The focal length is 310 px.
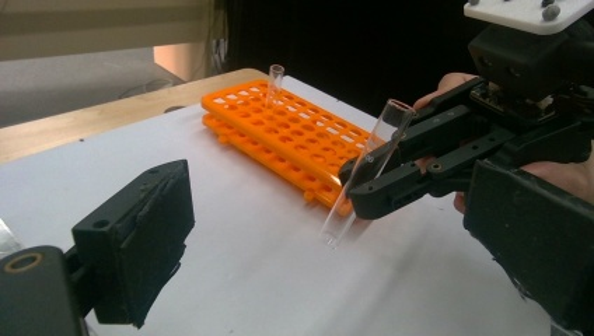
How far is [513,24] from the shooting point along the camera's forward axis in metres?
0.136

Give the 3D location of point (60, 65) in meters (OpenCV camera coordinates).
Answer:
(-1.455, -0.637, 1.860)

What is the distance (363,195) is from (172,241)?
4.08 inches

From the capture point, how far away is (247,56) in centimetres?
143.3

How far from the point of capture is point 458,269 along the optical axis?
307 mm

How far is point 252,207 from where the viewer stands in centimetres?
32.2

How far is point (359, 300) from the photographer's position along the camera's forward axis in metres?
0.261

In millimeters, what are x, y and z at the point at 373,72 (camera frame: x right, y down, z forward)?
(289, -364, 1147)

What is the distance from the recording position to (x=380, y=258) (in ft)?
0.989

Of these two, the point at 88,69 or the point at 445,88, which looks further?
the point at 88,69

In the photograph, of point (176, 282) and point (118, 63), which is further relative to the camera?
point (118, 63)

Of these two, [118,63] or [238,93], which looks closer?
[238,93]

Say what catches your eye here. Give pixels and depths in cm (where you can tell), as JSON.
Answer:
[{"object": "clear glass tube", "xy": [364, 171]}, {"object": "orange rack", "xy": [288, 132], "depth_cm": 35.9}]

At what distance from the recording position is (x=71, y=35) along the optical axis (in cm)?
126.0

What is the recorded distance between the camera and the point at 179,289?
0.238 meters

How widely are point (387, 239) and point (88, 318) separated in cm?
26.6

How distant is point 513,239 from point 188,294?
8.95 inches

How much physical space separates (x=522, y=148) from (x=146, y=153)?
357 millimetres
